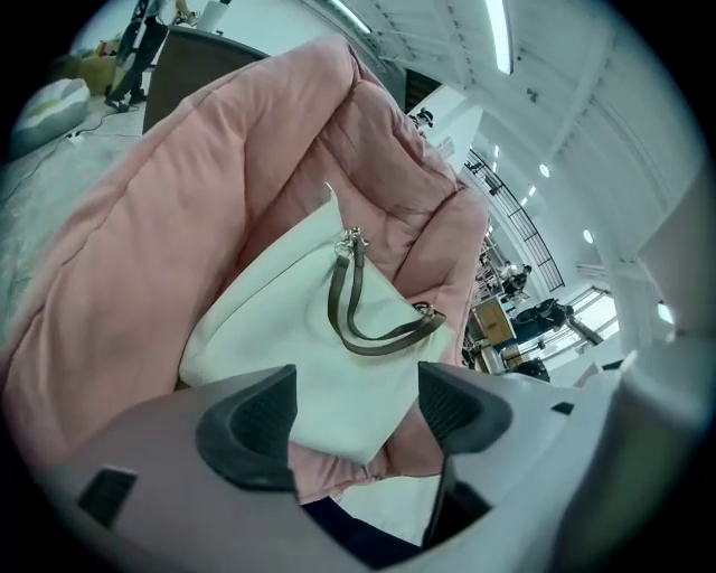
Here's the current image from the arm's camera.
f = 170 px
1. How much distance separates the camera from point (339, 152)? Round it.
Approx. 28 cm
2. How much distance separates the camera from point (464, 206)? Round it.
Approx. 40 cm
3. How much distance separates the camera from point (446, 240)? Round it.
Approx. 40 cm
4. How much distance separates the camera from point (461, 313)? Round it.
Approx. 37 cm
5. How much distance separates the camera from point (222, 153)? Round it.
Approx. 13 cm
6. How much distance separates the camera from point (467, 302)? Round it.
Approx. 38 cm
